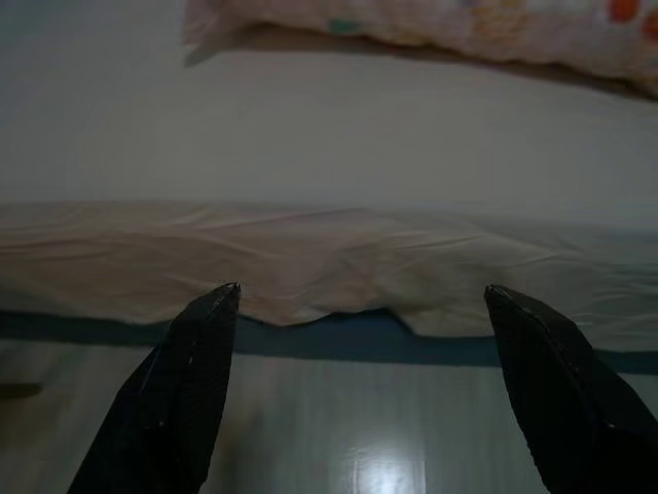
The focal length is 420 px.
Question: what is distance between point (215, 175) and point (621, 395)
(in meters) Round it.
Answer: 0.34m

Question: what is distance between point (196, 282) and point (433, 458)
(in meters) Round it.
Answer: 0.46m

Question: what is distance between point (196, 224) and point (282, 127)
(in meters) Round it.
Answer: 0.12m

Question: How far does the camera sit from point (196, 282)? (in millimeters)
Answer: 446mm

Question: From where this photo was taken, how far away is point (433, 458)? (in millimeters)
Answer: 635mm

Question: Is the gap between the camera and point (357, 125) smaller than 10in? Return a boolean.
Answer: False

